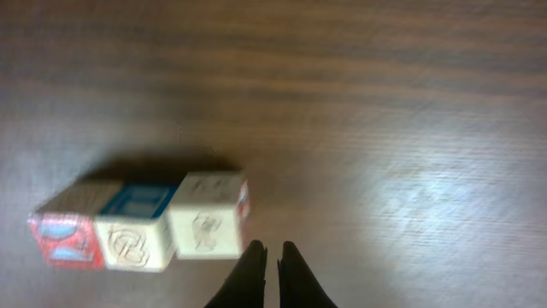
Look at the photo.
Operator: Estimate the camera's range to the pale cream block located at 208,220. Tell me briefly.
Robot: It's about 4.7 in away.
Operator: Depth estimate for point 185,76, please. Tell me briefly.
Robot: The camera is 5.0 in from point 185,76.
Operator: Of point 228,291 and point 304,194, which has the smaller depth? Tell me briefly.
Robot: I'd say point 228,291.
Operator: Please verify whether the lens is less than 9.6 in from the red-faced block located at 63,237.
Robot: Yes.
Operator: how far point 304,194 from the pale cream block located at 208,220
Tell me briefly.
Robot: ~2.2 in
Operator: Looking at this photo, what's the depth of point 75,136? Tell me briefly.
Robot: 5.6 in.
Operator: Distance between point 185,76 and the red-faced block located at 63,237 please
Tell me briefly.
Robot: Just about 3.7 in.
